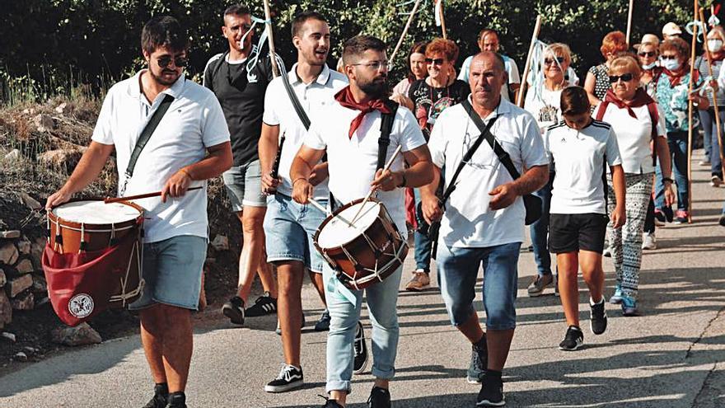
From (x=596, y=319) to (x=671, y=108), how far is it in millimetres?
5155

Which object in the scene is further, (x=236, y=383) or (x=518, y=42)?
(x=518, y=42)

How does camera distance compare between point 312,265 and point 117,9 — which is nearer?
point 312,265

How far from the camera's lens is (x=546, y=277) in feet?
32.4

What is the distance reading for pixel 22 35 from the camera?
1312 cm

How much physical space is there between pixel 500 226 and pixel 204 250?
164cm

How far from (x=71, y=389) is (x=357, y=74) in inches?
100

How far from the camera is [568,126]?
8.51 meters

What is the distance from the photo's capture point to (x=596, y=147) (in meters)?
8.34

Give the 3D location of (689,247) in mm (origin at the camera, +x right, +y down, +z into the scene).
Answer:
(3147, 420, 11734)

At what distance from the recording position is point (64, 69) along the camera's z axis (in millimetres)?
13352

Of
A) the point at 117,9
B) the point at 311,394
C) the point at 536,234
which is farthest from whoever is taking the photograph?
the point at 117,9

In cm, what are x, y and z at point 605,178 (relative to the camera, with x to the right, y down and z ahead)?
(168, -18, 845)

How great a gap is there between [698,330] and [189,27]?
7.51 m

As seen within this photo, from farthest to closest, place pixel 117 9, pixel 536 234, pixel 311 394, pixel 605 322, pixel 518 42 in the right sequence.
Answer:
pixel 518 42 → pixel 117 9 → pixel 536 234 → pixel 605 322 → pixel 311 394

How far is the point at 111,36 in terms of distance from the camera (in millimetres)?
13570

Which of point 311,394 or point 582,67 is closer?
point 311,394

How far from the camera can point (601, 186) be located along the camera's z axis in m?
8.40

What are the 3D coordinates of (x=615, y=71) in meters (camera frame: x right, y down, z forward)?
(1.89, -0.99, 9.10)

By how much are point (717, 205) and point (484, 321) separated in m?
6.04

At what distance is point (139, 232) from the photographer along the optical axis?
611 centimetres

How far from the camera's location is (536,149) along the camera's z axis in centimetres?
680

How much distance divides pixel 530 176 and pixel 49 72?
7.96 metres
